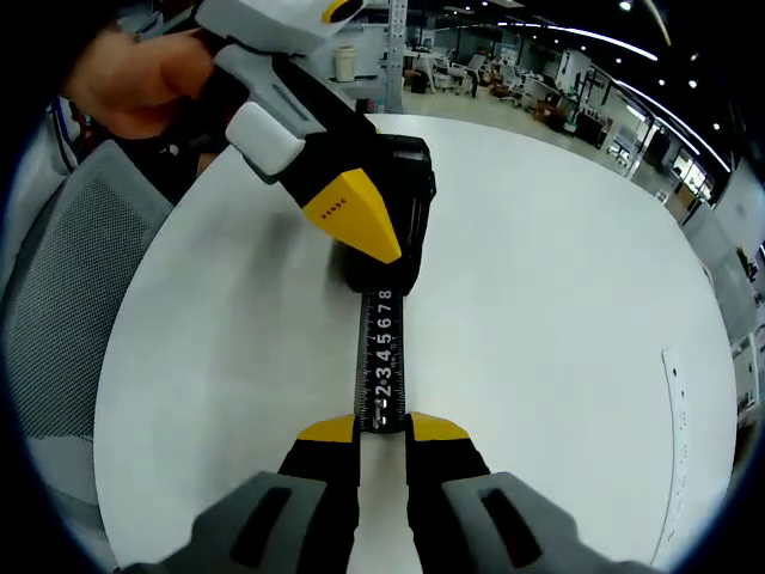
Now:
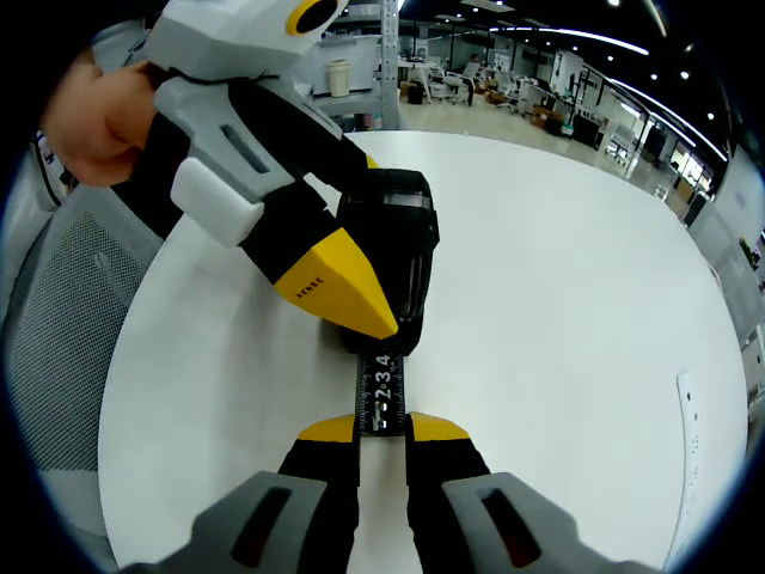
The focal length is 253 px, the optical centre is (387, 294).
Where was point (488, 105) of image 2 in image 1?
[492, 98]
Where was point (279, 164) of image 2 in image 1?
[314, 118]
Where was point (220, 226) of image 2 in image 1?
[266, 156]
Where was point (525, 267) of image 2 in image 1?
[515, 234]
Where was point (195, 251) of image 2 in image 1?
[209, 213]
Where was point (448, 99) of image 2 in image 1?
[452, 90]
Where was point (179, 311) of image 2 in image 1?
[193, 264]
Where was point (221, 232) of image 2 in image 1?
[266, 162]
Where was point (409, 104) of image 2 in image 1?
[412, 93]
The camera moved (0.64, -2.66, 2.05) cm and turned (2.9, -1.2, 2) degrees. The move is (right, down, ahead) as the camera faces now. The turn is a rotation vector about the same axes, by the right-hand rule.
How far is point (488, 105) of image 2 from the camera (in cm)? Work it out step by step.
In image 1: (492, 98)
Lens distortion: too large to triangulate
Depth by eye ≈ 332.8 cm
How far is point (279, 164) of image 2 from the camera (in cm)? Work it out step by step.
In image 1: (314, 118)
Lens distortion: too large to triangulate
Depth by eye ≈ 7.7 cm
